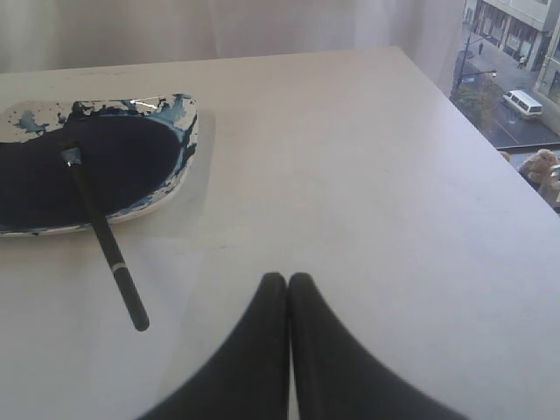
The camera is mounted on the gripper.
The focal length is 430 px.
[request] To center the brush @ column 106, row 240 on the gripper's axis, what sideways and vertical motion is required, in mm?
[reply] 124 to the left / 69 down
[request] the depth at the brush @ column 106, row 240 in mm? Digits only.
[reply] 314
